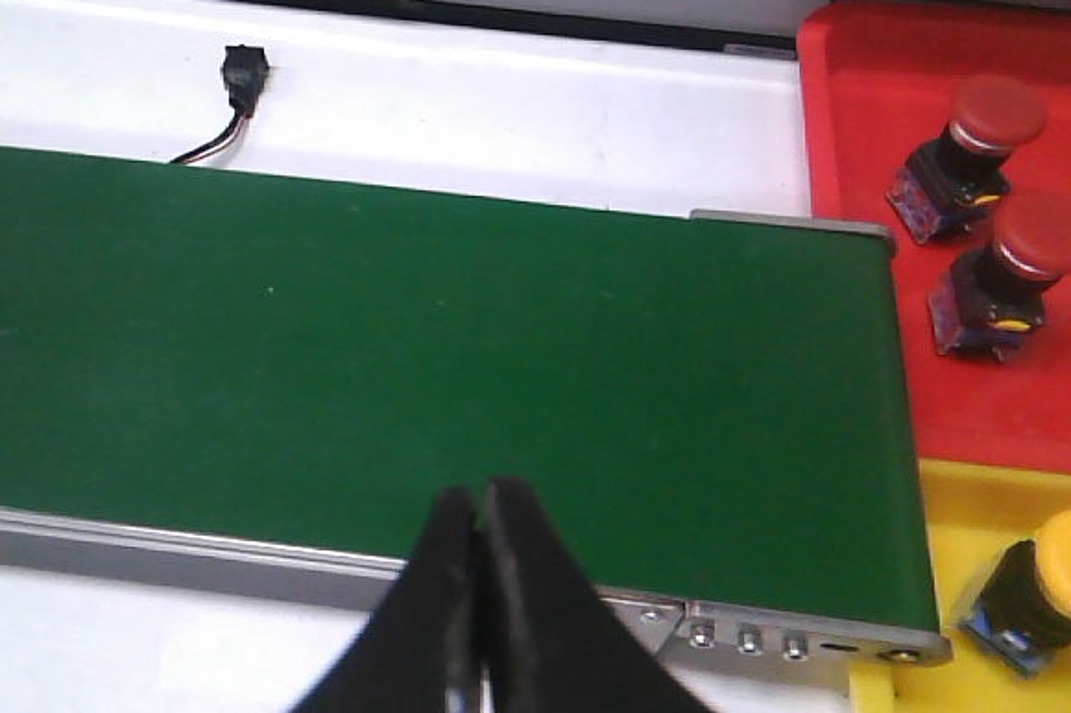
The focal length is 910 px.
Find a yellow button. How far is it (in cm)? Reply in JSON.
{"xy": [1053, 540], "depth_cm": 28.4}
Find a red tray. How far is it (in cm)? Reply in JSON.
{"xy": [883, 65], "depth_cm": 48.2}
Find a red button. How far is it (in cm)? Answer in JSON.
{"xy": [999, 111], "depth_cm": 37.3}
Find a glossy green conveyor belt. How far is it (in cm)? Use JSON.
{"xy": [133, 342], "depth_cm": 32.6}
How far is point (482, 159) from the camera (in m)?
0.46
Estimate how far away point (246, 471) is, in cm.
30.1
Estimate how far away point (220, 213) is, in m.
0.36
